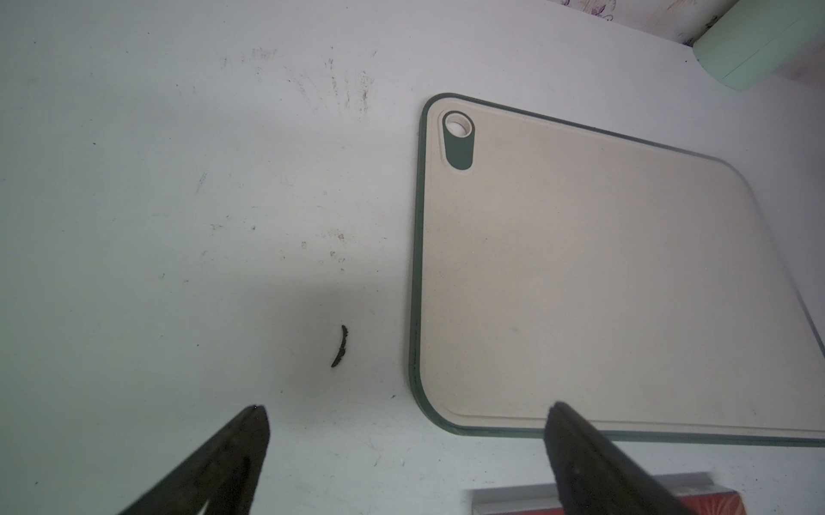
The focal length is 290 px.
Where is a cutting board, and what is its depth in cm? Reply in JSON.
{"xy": [606, 292], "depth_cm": 24.8}
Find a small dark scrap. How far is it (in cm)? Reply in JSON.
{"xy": [342, 349], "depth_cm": 19.1}
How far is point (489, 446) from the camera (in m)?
0.189
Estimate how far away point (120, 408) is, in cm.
15.8
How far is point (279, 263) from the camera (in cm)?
20.3
